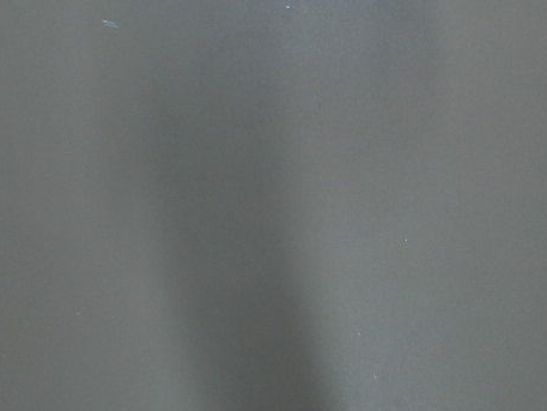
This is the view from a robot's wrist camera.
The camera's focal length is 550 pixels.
The camera is separated from point (188, 50) by 40.3 cm.
Straight-line distance, point (542, 124) to point (188, 50): 25.2 cm.
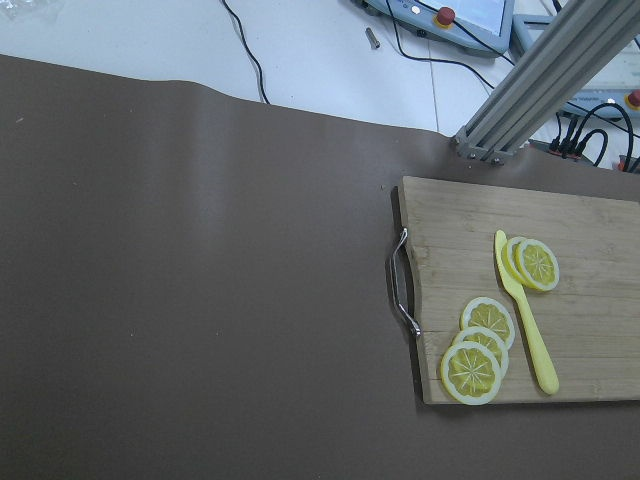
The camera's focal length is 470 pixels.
The camera is separated from point (474, 439) by 43.0 cm.
Straight-line distance, point (269, 183) to point (261, 273): 10.1 cm.
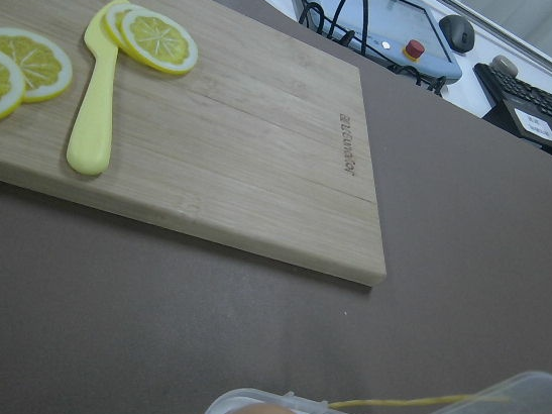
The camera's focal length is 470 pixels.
The camera is separated from point (207, 322) by 25.7 cm.
Straight-line distance, point (446, 221) to point (286, 230): 18.5 cm.
